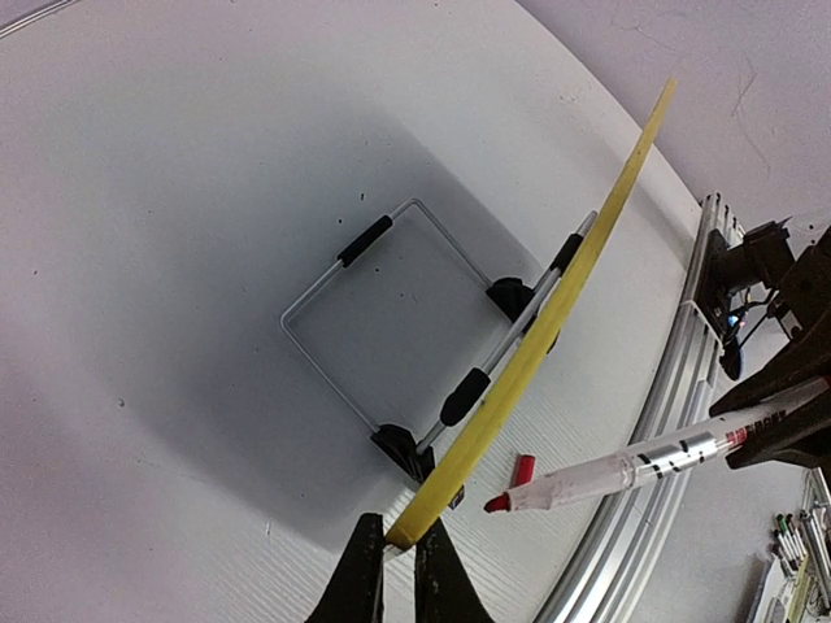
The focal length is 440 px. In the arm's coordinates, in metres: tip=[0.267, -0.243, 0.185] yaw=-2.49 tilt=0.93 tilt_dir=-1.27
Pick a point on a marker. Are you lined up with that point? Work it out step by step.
Marker: pixel (647, 461)
Going straight down, the gripper lands at: (281, 496)
Offset right in the picture ≈ 0.044 m
Offset up in the picture ≈ 0.012 m
Picture right, in the arm's axes = (cos(yaw), sin(yaw)) = (cos(-2.49), sin(-2.49)) = (-0.795, -0.606)
Picture up, in the arm's axes = (-sin(yaw), cos(yaw)) = (0.606, -0.795)
Move = offset right × picture right + offset up × picture up = 0.044 × (-0.795, -0.606) + 0.012 × (0.606, -0.795) = (-0.028, -0.036) m
Goal = tip + move = (0.267, -0.243) + (-0.028, -0.036) = (0.239, -0.279) m
Length of the move = √((-0.028)² + (-0.036)²) = 0.046 m
Lined up (within 0.02 m)? 0.046 ≥ 0.02, so no
